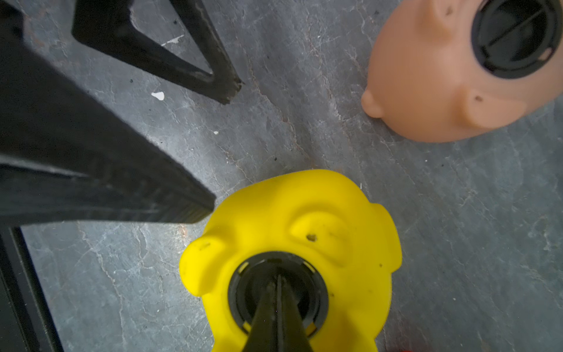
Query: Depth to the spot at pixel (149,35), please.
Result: The camera is 168 mm from the spot at pixel (149,35).
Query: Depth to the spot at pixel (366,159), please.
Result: The camera is 190 mm from the spot at pixel (366,159).
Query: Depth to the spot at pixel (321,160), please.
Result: The camera is 186 mm from the spot at pixel (321,160).
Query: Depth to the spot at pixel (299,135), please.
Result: The camera is 183 mm from the spot at pixel (299,135).
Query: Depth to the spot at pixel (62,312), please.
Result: The camera is 167 mm from the spot at pixel (62,312).
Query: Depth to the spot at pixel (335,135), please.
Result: The camera is 186 mm from the spot at pixel (335,135).
